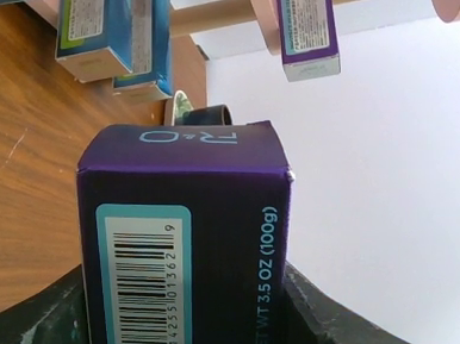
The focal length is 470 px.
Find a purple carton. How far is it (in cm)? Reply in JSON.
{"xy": [185, 205], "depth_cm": 9.8}
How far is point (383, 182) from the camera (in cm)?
83.3
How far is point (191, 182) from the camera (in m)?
0.10
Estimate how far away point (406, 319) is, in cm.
76.4
